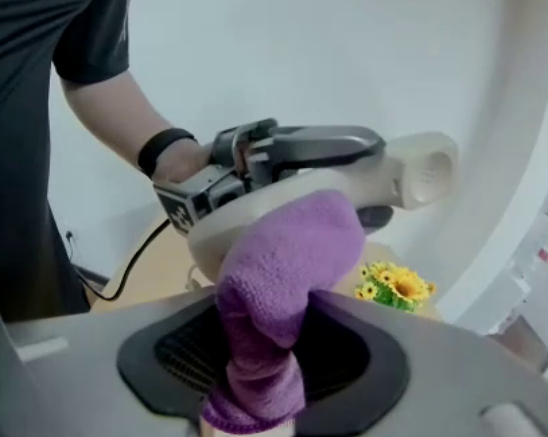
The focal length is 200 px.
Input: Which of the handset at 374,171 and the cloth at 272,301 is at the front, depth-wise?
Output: cloth
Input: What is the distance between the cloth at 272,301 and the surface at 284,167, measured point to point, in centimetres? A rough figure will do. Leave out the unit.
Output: 11
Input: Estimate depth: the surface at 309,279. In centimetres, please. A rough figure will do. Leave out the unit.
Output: 9
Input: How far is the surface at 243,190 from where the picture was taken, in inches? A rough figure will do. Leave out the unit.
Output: 6
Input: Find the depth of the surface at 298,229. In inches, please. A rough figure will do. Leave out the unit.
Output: 4
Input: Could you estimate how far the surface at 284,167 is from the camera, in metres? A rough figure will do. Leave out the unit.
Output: 0.16
